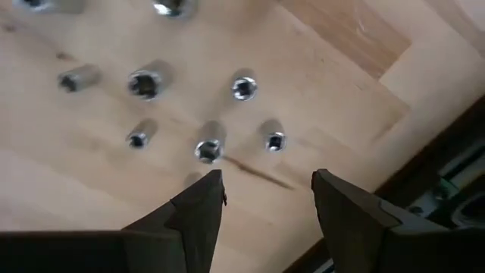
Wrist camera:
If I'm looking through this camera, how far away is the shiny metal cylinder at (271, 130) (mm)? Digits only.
165
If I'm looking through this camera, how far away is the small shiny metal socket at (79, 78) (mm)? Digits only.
139
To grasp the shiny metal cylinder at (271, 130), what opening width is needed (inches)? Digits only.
0.6
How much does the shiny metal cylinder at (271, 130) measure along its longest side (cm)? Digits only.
2.3
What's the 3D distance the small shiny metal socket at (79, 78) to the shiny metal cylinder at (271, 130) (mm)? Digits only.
119
